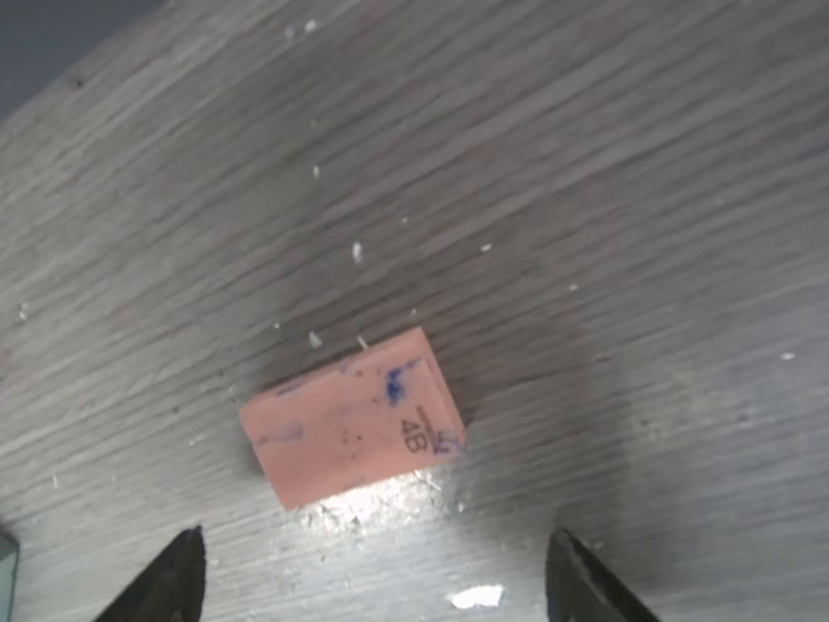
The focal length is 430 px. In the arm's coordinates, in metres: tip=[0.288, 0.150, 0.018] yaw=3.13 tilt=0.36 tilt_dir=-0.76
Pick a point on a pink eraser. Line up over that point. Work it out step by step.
Pink eraser: at (363, 422)
Where the gripper would land: (399, 519)
Error right in the picture ≈ -0.005 m
Error up in the picture ≈ 0.028 m
Picture right, in the arm's axes = (cos(yaw), sin(yaw)) = (cos(3.13), sin(3.13)) = (-1.000, 0.012)
Picture up, in the arm's axes = (-sin(yaw), cos(yaw)) = (-0.012, -1.000)
Move = error right × picture right + error up × picture up = -0.005 × (-1.000, 0.012) + 0.028 × (-0.012, -1.000) = (0.005, -0.028) m
Goal = tip + move = (0.288, 0.150) + (0.005, -0.028) = (0.293, 0.122) m
Distance to move = √(0.005² + (-0.028)²) = 0.028 m
Lined up before moving (within 0.02 m)? 0.028 ≥ 0.02, so no
